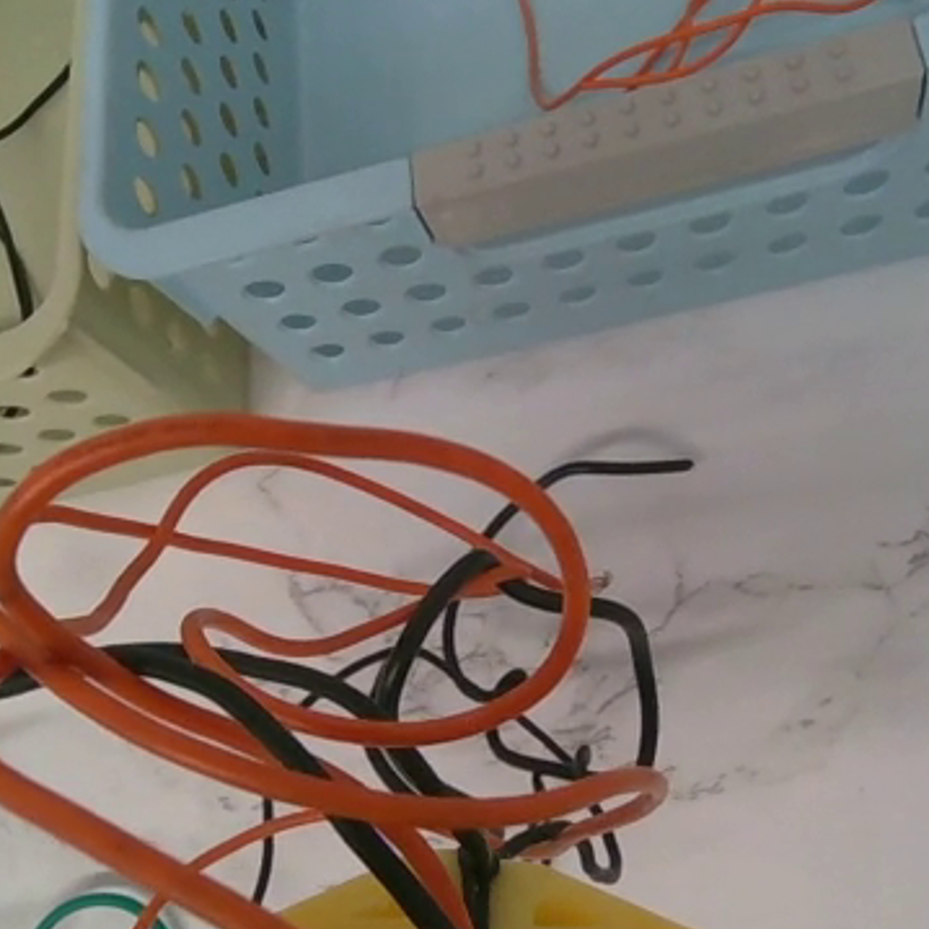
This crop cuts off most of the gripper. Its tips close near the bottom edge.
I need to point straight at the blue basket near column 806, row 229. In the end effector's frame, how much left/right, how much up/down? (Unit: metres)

Right 0.065 m, up 0.036 m

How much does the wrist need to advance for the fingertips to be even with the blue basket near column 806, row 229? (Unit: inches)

5.5 in

